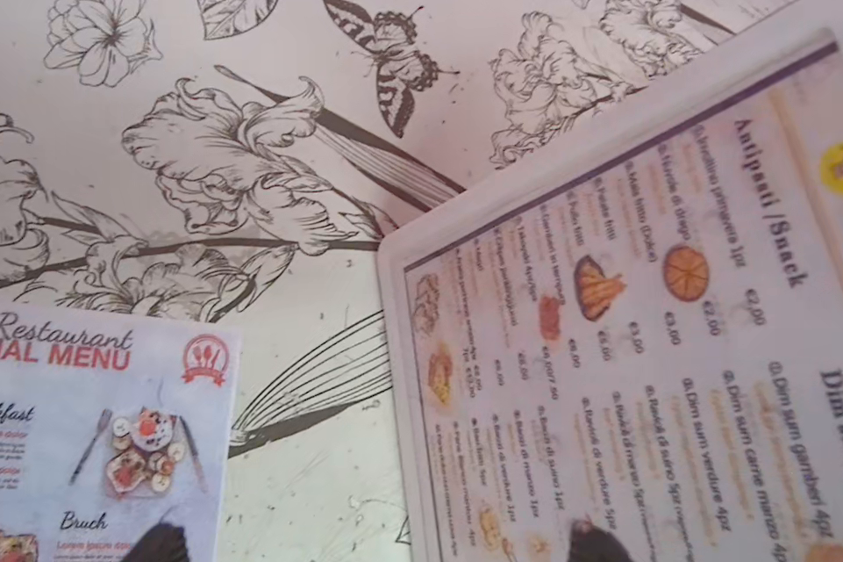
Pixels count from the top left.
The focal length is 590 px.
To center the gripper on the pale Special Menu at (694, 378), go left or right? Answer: right
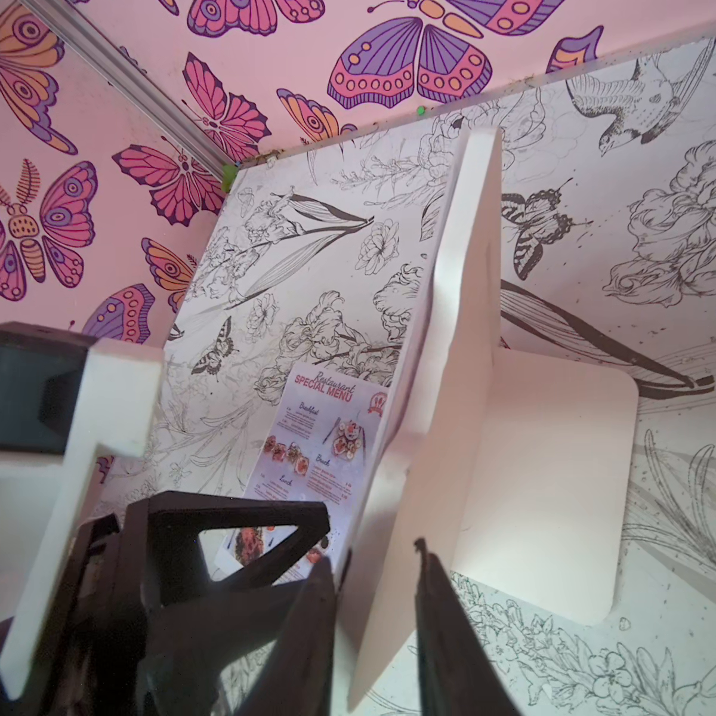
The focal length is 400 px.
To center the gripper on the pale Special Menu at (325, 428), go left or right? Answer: left
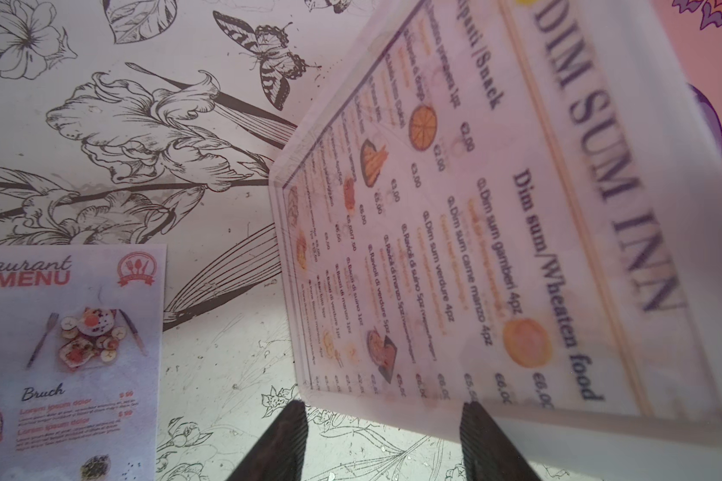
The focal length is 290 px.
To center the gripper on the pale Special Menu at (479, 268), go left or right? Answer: right
